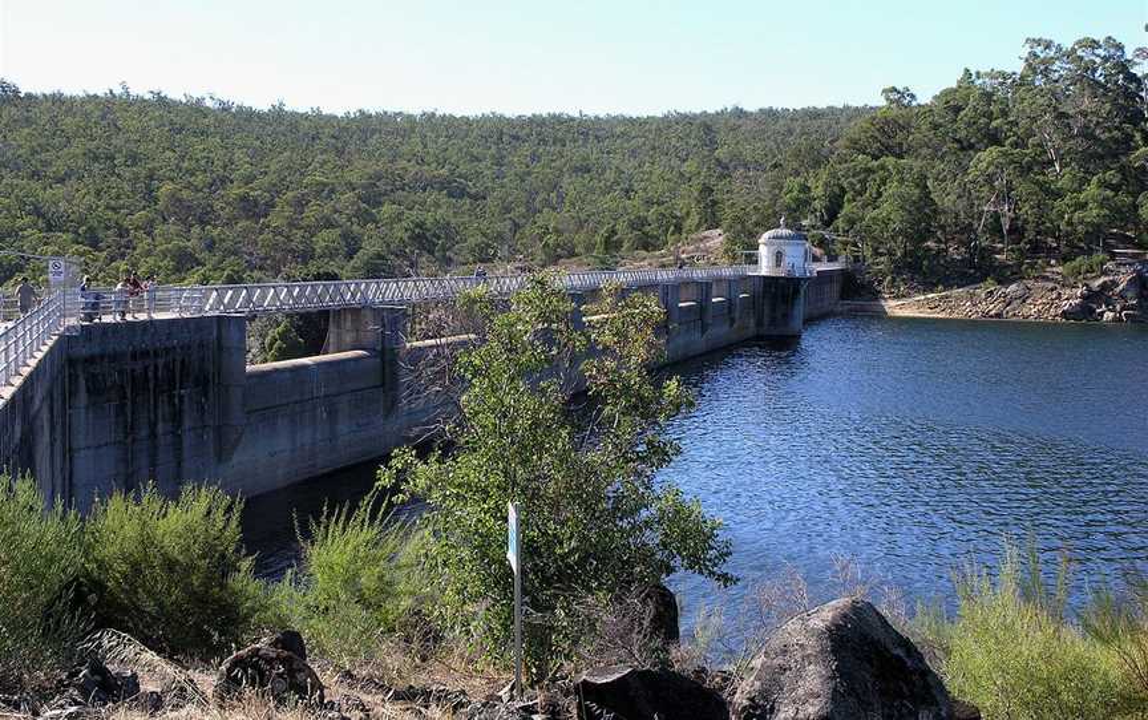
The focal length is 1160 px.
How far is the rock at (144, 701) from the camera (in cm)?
964.1
